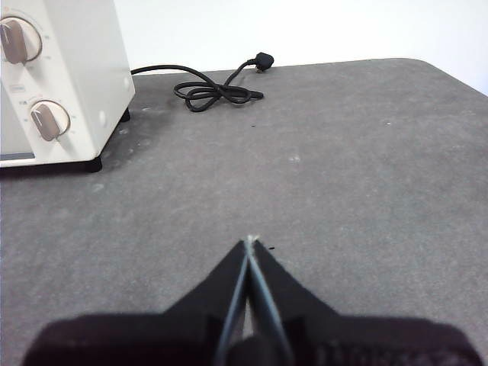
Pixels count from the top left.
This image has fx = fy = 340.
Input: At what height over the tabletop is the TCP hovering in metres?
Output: Around 0.118 metres
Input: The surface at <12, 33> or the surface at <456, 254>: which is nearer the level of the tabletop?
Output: The surface at <456, 254>
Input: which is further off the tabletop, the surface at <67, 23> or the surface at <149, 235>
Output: The surface at <67, 23>
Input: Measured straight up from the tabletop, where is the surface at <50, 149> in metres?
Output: Around 0.046 metres
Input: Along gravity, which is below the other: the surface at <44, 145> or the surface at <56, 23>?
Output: The surface at <44, 145>
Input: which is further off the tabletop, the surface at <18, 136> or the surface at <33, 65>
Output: The surface at <33, 65>
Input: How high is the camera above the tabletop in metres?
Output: Around 0.215 metres
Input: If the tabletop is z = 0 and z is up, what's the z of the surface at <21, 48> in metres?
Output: Around 0.148 metres
